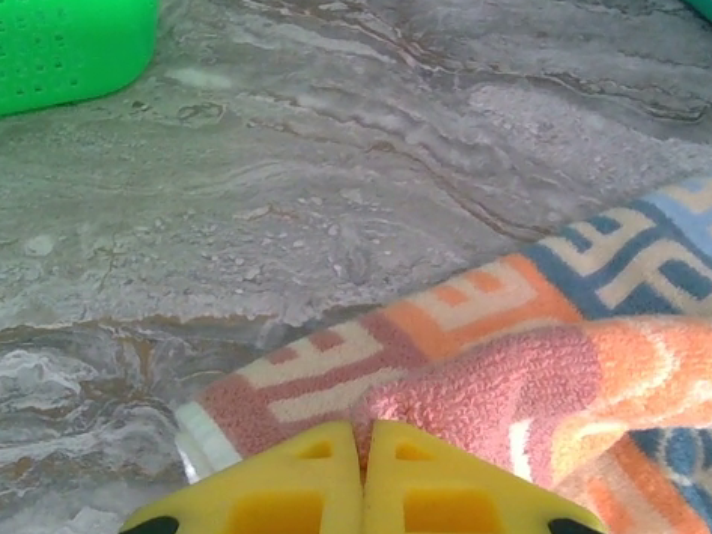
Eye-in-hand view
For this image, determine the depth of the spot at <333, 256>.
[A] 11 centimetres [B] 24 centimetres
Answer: B
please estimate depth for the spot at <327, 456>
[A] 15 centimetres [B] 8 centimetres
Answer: B
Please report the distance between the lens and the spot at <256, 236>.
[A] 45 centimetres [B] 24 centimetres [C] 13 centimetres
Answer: B
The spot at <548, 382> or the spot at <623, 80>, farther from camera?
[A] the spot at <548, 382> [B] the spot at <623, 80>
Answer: B
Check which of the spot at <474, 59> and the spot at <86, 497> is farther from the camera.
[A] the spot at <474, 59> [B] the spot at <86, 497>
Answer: A
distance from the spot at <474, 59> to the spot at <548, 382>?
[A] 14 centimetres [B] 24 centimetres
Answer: B
